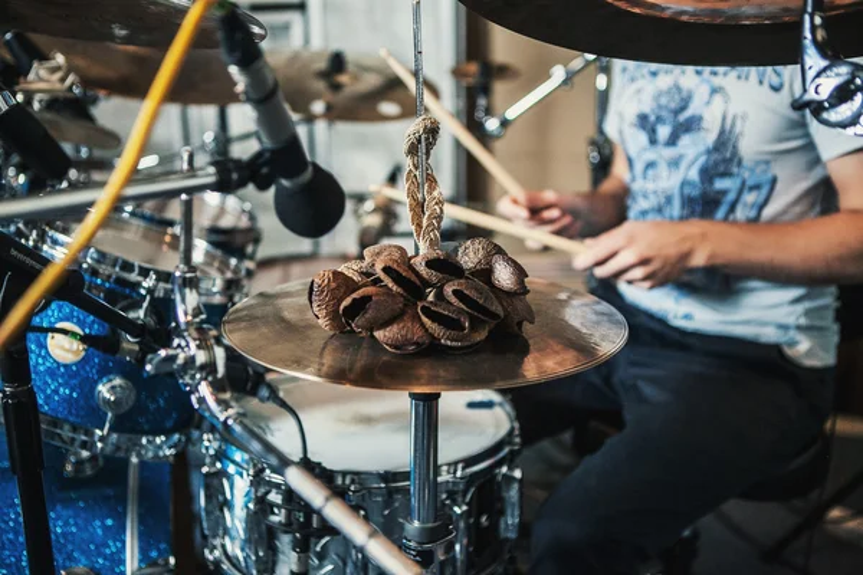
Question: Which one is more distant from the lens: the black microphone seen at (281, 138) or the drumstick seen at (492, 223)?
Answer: The drumstick

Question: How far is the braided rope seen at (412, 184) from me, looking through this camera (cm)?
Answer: ~100.3 cm

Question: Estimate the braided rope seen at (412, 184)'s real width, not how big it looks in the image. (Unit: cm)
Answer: ~2.7 cm

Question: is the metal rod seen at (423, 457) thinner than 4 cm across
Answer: Yes

